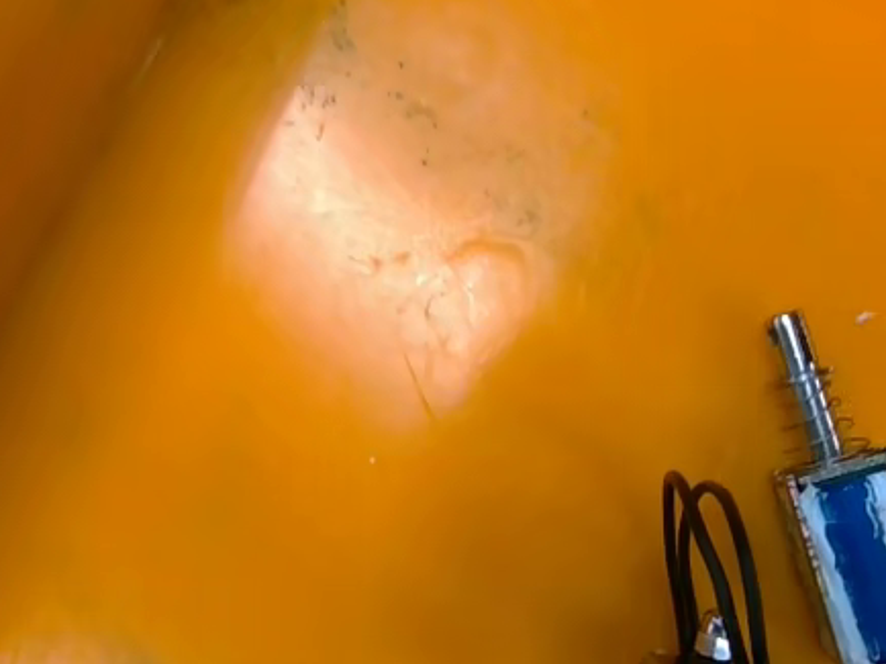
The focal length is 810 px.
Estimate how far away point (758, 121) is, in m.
0.12
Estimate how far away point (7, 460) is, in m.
0.14
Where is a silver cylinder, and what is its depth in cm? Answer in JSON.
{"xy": [797, 354], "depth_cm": 11.9}
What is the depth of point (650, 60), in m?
0.12
